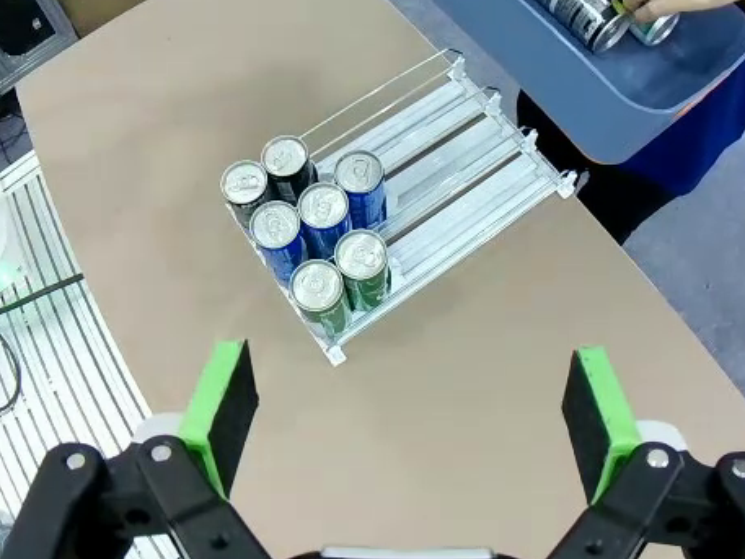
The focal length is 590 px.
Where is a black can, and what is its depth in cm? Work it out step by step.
Location: (287, 163)
Edges: (269, 177), (310, 160)
Size in pixels = √((310 − 269)² + (177 − 160)²) = 44 px
Physical size ≈ 4.8 cm
Depth = focal length × physical size ÷ size in pixels = 590 × 4.8 ÷ 44 = 64.4 cm
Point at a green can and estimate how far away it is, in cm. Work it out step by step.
Location: (362, 263)
Edges: (342, 273), (389, 265)
Size in pixels = √((389 − 342)² + (273 − 265)²) = 48 px
Physical size ≈ 4.6 cm
Depth = focal length × physical size ÷ size in pixels = 590 × 4.6 ÷ 48 = 56.5 cm
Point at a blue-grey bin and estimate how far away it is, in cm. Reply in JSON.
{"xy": [613, 100], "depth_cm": 46.0}
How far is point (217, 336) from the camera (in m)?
0.67
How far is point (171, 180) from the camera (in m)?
0.76
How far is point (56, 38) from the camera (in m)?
1.77
